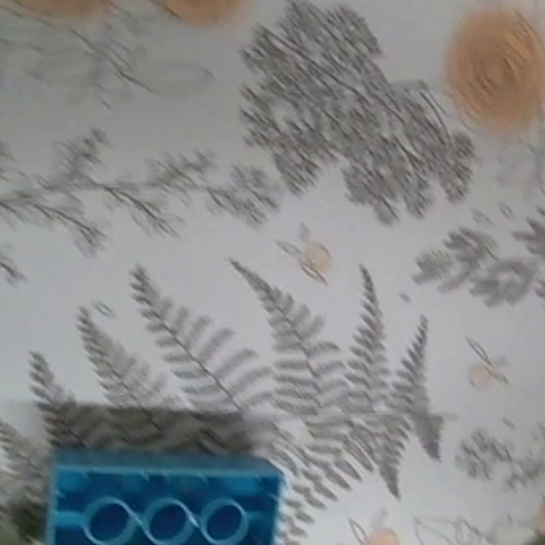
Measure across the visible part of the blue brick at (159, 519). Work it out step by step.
Actual size: about 6.3 cm
Endpoints: (47, 515), (274, 524)
Apparent size = sqrt((274 - 47)^2 + (524 - 515)^2) = 227 px
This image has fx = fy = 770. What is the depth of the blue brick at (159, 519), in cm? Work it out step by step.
Distance = focal length * actual size / apparent size = 770 * 6.3 / 227 = 21.4 cm
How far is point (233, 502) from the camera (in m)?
0.217
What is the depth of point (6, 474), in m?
0.217
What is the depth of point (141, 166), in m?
0.223
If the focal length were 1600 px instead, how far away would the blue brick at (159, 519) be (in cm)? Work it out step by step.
Distance = focal length * actual size / apparent size = 1600 * 6.3 / 227 = 44.4 cm
